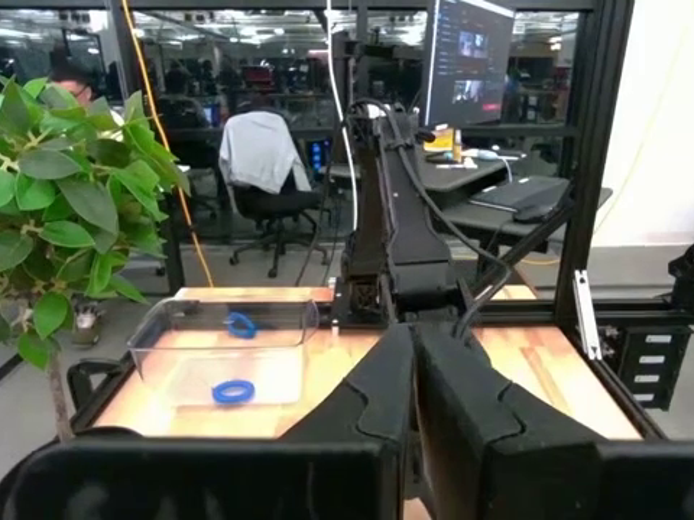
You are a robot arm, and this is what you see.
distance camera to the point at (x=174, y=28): 3372 millimetres
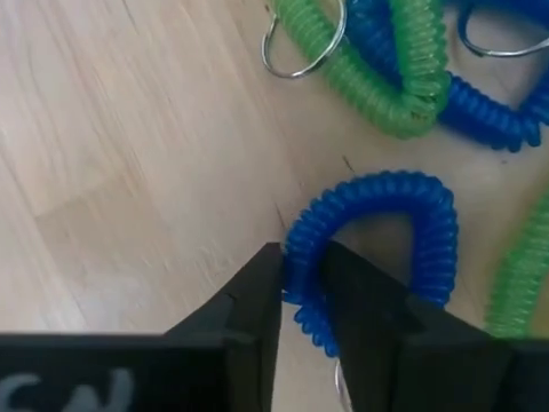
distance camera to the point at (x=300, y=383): 108 millimetres
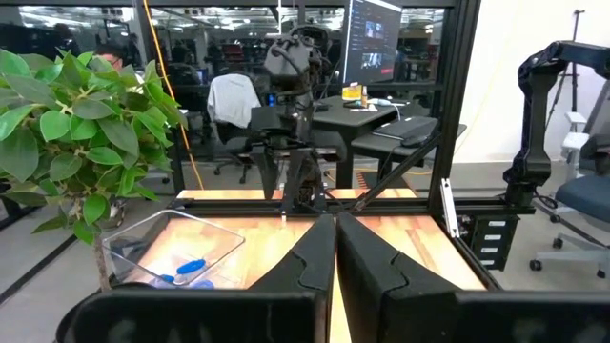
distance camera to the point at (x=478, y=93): 3245 millimetres
